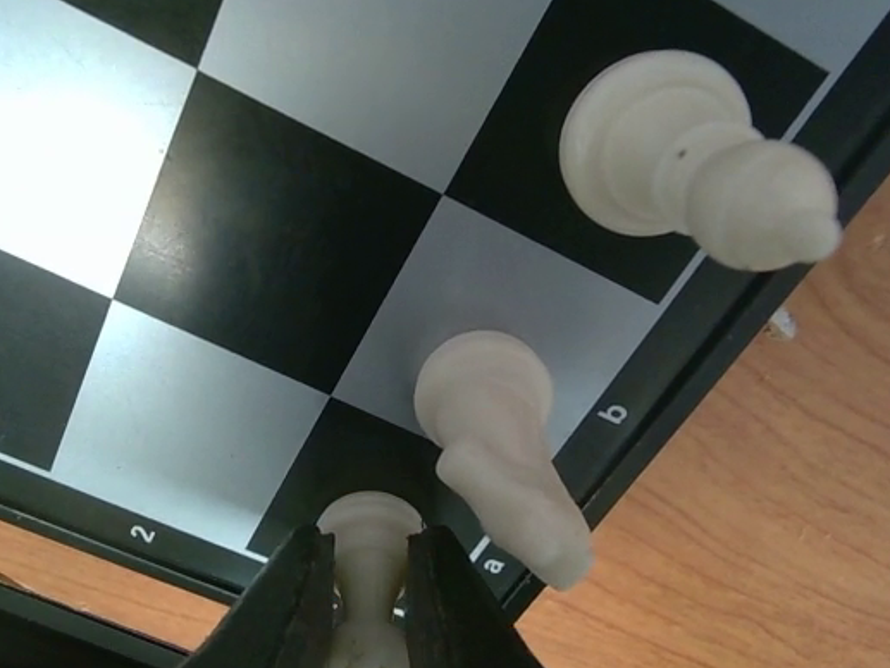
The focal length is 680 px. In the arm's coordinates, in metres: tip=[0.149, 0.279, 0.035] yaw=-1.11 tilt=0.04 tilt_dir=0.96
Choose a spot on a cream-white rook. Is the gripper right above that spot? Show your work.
Cream-white rook: at (369, 610)
Where the gripper would land: (376, 563)
Gap right in the image ≈ 0.000 m
Gap up in the image ≈ -0.001 m
Image right, in the arm's axes = (cos(yaw), sin(yaw)) = (cos(-1.11), sin(-1.11)) = (0.445, -0.896)
Image up, in the arm's axes = (-sin(yaw), cos(yaw)) = (0.896, 0.445)
Move = gap right * image right + gap up * image up = 0.000 * (0.445, -0.896) + (-0.001) * (0.896, 0.445) = (-0.001, 0.000) m
Goal = tip + move = (0.149, 0.279) + (-0.001, 0.000) = (0.148, 0.279) m
Distance to move = sqrt((-0.001)^2 + 0.000^2) = 0.001 m
Lined up (within 0.02 m)? 0.001 < 0.02, so yes
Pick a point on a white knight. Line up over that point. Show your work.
White knight: at (493, 438)
Where the gripper would land: (376, 563)
Gap right in the image ≈ 0.013 m
Gap up in the image ≈ 0.029 m
Image right, in the arm's axes = (cos(yaw), sin(yaw)) = (cos(-1.11), sin(-1.11)) = (0.445, -0.896)
Image up, in the arm's axes = (-sin(yaw), cos(yaw)) = (0.896, 0.445)
Move = gap right * image right + gap up * image up = 0.013 * (0.445, -0.896) + 0.029 * (0.896, 0.445) = (0.032, 0.001) m
Goal = tip + move = (0.149, 0.279) + (0.032, 0.001) = (0.181, 0.280) m
Distance to move = sqrt(0.032^2 + 0.001^2) = 0.032 m
Already lined up (within 0.02 m)? 0.032 >= 0.02, so no
